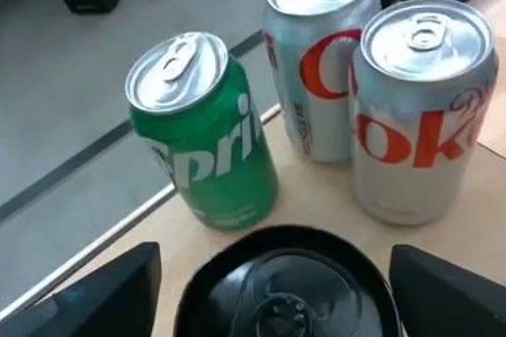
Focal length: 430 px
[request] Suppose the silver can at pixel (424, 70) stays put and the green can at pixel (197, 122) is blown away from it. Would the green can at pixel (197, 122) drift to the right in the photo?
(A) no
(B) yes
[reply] A
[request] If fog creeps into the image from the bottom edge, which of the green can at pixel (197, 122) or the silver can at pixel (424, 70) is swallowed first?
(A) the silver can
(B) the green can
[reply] B
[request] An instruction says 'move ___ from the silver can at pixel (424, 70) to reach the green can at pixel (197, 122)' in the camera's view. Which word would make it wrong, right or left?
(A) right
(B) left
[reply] A
